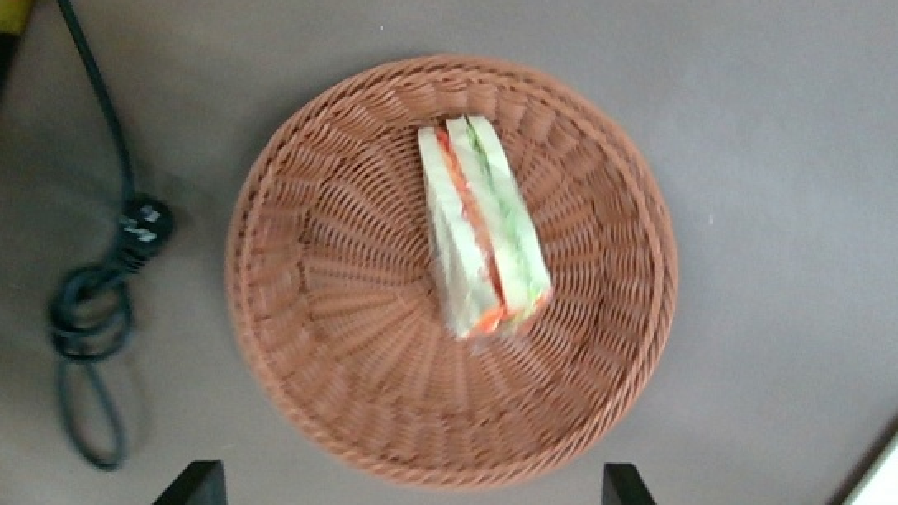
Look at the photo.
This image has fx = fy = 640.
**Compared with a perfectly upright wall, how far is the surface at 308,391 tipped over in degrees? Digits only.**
37

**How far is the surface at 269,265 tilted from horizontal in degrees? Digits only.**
55

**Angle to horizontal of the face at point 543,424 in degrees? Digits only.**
58

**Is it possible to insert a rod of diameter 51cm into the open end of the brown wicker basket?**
no

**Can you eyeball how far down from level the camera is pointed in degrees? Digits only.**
77

